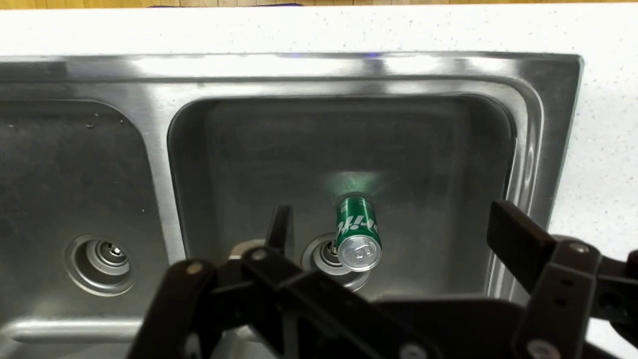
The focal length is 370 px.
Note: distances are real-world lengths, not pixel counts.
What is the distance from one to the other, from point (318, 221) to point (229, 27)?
0.291 m

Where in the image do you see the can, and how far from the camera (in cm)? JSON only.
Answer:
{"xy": [357, 219], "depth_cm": 45.4}

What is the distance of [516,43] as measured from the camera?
315 millimetres

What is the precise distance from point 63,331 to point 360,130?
56.2 cm

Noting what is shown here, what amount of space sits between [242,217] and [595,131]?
42.6cm

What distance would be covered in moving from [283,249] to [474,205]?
0.370 m

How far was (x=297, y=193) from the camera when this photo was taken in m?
0.516

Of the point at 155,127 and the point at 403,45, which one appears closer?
the point at 403,45

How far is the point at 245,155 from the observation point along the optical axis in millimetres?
492

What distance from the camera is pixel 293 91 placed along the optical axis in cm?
37.5

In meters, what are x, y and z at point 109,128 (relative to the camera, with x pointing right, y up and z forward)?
(-0.281, 0.068, 0.485)

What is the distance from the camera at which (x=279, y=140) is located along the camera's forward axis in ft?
1.588

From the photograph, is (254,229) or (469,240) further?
(254,229)

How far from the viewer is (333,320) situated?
81mm

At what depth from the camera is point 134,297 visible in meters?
0.589

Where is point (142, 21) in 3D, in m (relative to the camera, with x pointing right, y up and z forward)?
(-0.169, 0.150, 0.346)

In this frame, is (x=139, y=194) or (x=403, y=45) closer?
(x=403, y=45)

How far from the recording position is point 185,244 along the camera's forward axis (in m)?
0.422
